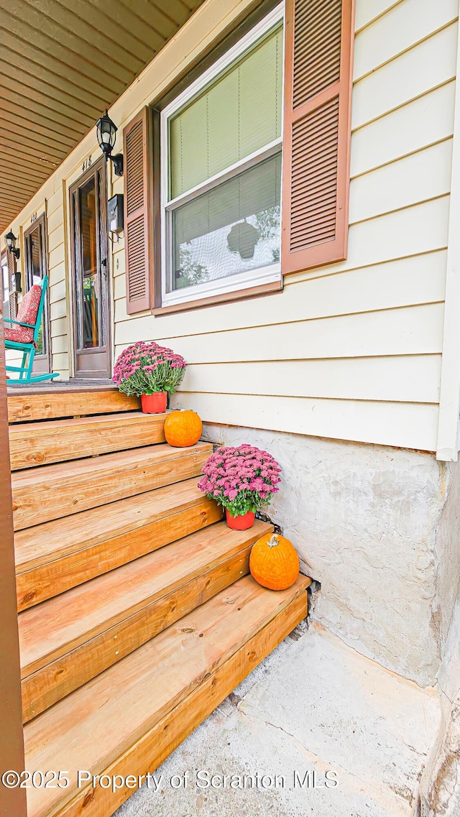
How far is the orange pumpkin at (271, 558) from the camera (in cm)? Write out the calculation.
Edges: (275, 533), (275, 591)
True span ≈ 27.1 cm
Span in the image = 591 − 533 = 58 px
Focal length ≈ 350 px
Depth = focal length × true span / span in the image = 350 × 27.1 / 58 = 163.5 cm
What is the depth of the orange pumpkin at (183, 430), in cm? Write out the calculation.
Edges: (163, 428), (202, 428)
True span ≈ 23.7 cm
Span in the image = 202 − 163 = 39 px
Depth = focal length × true span / span in the image = 350 × 23.7 / 39 = 212.7 cm
